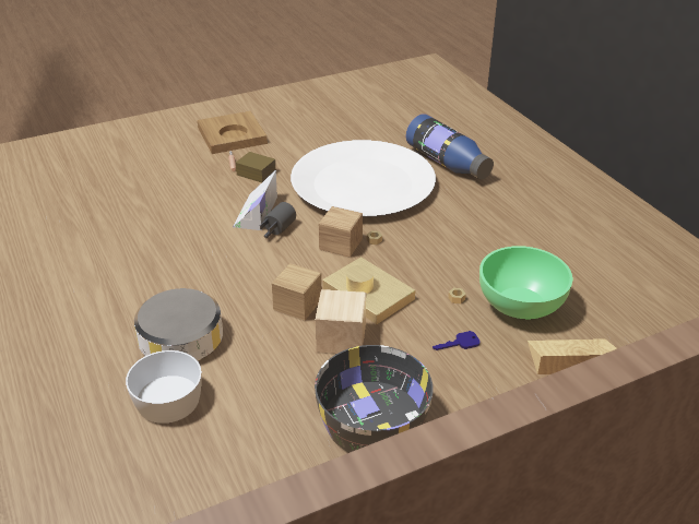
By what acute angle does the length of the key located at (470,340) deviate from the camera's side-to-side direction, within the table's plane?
18 degrees

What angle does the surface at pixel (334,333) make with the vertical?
0 degrees

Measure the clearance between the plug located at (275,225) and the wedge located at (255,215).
0.004 m

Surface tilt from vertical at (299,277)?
90 degrees

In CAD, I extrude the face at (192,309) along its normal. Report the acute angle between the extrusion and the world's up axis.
0 degrees

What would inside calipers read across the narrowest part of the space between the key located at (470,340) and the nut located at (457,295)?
0.047 m

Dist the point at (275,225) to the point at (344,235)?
0.089 m

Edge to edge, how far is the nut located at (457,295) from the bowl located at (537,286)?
0.020 m

